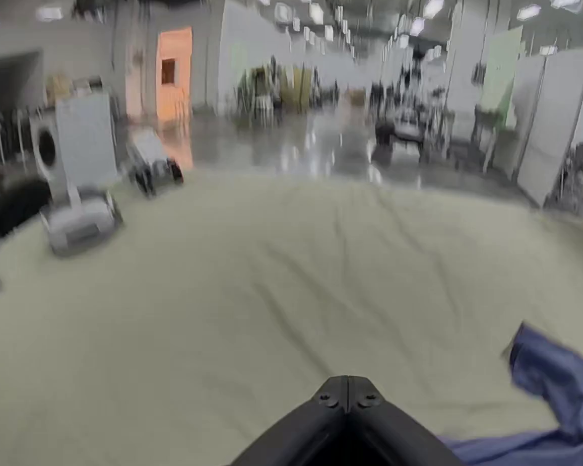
1. How far into the scene is point (484, 135), counting from the camera?
3488 millimeters
2. What's the depth to point (272, 361)?
312 millimeters
3. Could you estimate how much farther point (526, 123) is from the camera than point (150, 439)?
2232 millimeters
4. Farther one, point (172, 295) or point (505, 42)?
Point (505, 42)
5. How far apart are point (150, 439) and point (172, 295) in real space, point to point?
225 millimeters
6. Where along the depth axis is point (467, 276), counting from the camera?
459 millimeters
